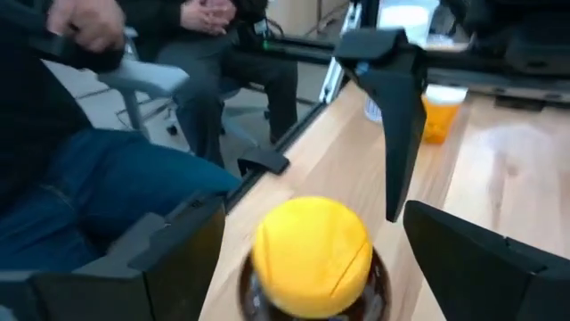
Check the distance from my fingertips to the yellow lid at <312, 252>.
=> 15 mm.
